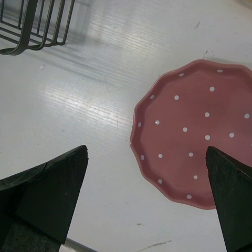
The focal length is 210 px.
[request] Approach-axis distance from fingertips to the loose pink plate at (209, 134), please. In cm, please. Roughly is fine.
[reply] 9 cm.
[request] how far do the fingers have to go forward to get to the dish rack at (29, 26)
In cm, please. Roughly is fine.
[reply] 11 cm.
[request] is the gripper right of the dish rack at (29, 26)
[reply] Yes.
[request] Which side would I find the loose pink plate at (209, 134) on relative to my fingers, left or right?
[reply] Right.
